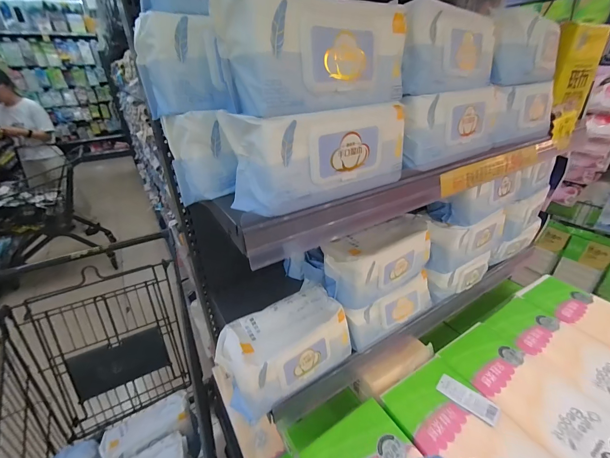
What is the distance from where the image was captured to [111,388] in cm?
94.4

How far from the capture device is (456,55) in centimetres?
38.1

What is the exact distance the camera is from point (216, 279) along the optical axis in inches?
27.45

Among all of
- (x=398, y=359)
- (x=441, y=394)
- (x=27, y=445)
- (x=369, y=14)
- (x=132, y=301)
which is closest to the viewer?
(x=369, y=14)

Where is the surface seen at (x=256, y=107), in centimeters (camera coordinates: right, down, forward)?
(-4.4, -11.2, 26.2)

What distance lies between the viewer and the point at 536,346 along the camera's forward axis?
0.586 m

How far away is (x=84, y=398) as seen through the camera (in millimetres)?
898

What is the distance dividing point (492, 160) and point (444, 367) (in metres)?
0.391

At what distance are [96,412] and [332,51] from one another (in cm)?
122.4

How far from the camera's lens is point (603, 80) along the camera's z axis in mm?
1323

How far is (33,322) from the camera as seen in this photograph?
2.712 feet

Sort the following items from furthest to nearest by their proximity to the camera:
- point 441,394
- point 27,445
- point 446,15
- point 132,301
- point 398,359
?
point 132,301 > point 27,445 > point 398,359 > point 441,394 > point 446,15

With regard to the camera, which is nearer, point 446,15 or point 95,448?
point 446,15

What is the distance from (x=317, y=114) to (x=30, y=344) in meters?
1.073

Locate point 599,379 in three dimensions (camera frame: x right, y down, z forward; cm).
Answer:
(54.1, 27.5, 52.2)

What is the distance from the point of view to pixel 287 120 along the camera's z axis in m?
0.273

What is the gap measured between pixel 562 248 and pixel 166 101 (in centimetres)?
224.8

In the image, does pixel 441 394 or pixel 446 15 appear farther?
pixel 441 394

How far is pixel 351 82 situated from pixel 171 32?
192 millimetres

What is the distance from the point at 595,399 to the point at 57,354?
1315 mm

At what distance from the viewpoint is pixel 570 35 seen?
51.1 centimetres

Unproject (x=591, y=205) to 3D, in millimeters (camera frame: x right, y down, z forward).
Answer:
(1601, -130, 1590)

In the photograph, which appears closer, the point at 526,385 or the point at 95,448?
the point at 526,385
